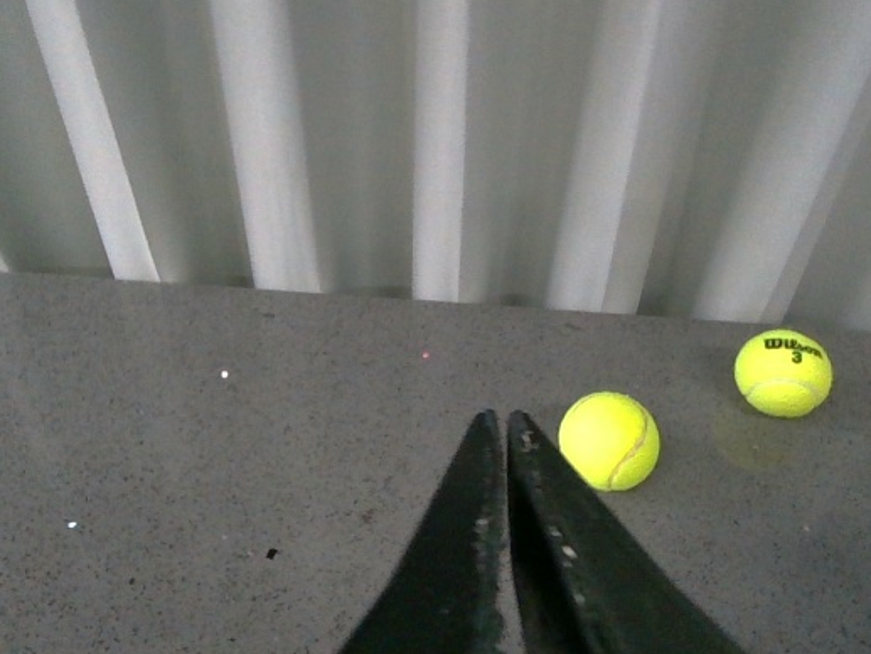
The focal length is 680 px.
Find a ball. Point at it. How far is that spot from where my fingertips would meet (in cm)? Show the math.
Where the fingertips would meet: pixel (489, 438), depth ≈ 10.2 cm
Ball: pixel (609, 437), depth ≈ 43.5 cm
Ahead = object depth - fingertip depth = 43.5 - 10.2 = 33.3 cm
Right of the fingertips ≈ 10.7 cm
Down from the fingertips ≈ 7.0 cm
Straight-line distance = sqrt(ahead^2 + right^2 + down^2) = sqrt(33.3^2 + 10.7^2 + 7.0^2) = 35.7 cm
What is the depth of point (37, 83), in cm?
56.7
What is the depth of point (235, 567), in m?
0.407
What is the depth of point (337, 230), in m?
0.621
